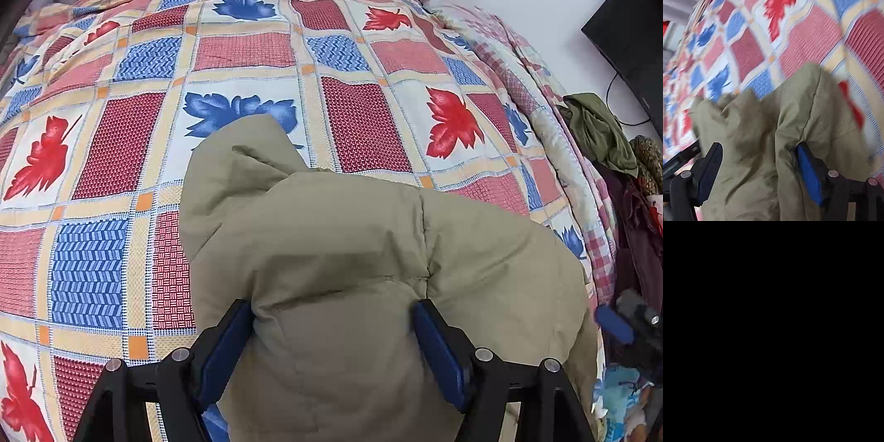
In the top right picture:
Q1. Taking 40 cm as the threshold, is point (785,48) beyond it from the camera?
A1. No.

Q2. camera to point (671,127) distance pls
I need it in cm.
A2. 70.4 cm.

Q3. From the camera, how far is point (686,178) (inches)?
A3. 2.6 in.

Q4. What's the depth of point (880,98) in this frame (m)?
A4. 0.141 m.

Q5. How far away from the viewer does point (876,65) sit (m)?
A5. 0.148 m.

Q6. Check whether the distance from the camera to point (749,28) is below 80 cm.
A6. Yes.

